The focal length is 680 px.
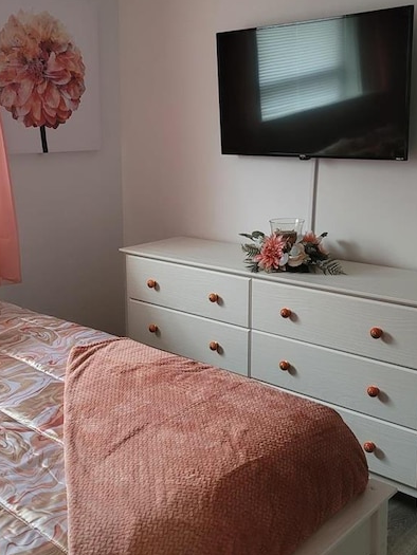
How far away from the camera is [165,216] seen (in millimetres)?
3779

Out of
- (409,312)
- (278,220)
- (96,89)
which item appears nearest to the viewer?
(409,312)

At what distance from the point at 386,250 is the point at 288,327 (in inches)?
22.1

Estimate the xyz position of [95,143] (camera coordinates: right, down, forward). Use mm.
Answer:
(-617, -735, 3696)

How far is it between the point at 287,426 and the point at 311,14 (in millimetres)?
1996

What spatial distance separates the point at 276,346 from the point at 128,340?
697 millimetres

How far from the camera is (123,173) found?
3903 millimetres

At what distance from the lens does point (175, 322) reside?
3217 millimetres

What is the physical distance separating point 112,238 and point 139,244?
9.0 inches

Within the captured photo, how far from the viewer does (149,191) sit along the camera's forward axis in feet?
12.5

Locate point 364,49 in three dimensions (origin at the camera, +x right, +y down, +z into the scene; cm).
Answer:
(62, -91, 274)

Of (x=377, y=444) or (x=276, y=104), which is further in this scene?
(x=276, y=104)

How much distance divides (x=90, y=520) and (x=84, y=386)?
671 mm

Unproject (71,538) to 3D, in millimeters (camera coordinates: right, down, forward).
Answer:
(-272, 518, 1338)

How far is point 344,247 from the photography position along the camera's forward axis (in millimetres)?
3080

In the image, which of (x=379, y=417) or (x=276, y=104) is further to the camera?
(x=276, y=104)

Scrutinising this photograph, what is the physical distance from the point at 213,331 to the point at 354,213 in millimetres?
812

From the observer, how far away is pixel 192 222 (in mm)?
3665

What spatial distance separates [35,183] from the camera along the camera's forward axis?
3.45 meters

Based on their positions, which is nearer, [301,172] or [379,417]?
[379,417]

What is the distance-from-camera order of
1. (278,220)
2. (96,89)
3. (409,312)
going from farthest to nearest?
(96,89) → (278,220) → (409,312)

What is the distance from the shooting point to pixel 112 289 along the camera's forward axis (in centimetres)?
396

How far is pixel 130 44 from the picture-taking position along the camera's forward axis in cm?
373
